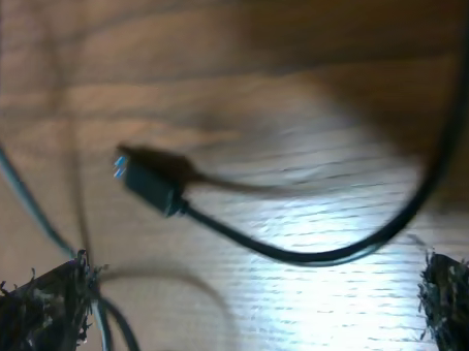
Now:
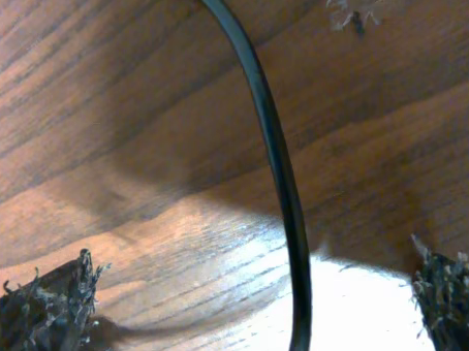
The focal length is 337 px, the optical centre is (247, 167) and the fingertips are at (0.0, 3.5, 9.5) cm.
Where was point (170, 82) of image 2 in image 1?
out of view
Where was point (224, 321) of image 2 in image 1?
[301, 193]
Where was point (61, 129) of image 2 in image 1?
out of view
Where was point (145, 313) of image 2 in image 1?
[229, 164]
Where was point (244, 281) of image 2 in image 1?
[339, 161]
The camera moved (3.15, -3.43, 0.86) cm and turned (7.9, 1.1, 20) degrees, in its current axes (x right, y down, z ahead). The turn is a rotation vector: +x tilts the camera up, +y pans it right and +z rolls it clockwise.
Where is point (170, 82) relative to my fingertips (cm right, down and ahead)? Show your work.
Match in image 1: out of view, so can't triangulate
Depth by eye ~ 10.2 cm
Right of the camera = (x - centre x) * depth / focal length = (170 - 247) * 10.2 / 337 = -2.3 cm
Down from the camera = (y - centre y) * depth / focal length = (82 - 167) * 10.2 / 337 = -2.6 cm
From the fingertips = (right, down, depth) - fingertips = (-2.3, -2.6, 10.2) - (0.0, 3.5, 9.5) = (-2.3, -6.1, 0.7) cm
Between the fingers? no
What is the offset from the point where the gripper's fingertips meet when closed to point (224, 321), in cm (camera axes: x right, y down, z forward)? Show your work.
Match in image 1: (301, 193)
Lens distortion: small
Corrected for the turn = (301, 193) rotated by (-7.9, -1.1, -20) degrees = (309, 220)
Shift in y = 220 - 321 = -101 px
Pixels from centre = 220 - 167 = 53 px
Depth = (focal length * move down - pixels from centre * move ahead) / shift = (337 * (-3.43) - 53 * 0.86) / (-101) = (-1155.91 - 45.58) / (-101) = -1201.49 / (-101) = 11.9 cm
Right of the camera = (x - centre x) * depth / focal length = (224 - 247) * 11.9 / 337 = -0.8 cm
Down from the camera = (y - centre y) * depth / focal length = (321 - 167) * 11.9 / 337 = 5.4 cm
From the fingertips = (right, down, depth) - fingertips = (-0.8, 5.4, 11.9) - (0.0, 3.5, 9.5) = (-0.8, 1.9, 2.4) cm
Between the fingers? no
